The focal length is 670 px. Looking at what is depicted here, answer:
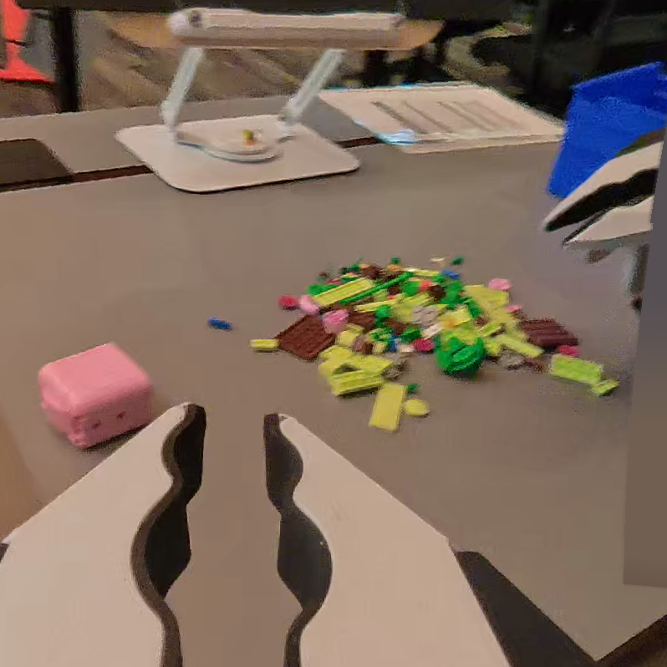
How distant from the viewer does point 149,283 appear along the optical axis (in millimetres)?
524

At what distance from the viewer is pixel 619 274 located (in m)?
0.676

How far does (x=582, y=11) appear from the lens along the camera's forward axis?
2.771 metres

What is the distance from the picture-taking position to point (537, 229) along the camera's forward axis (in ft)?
2.408

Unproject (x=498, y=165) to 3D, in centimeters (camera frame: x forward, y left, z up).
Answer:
(87.0, -18.1, 17.6)

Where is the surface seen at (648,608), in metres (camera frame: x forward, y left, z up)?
(0.344, -0.160, -0.143)

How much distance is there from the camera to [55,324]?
45.8 cm

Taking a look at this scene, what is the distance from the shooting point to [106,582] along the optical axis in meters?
0.081

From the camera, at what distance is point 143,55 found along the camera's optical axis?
3706mm

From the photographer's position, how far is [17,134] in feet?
2.360

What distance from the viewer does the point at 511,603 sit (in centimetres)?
8.5
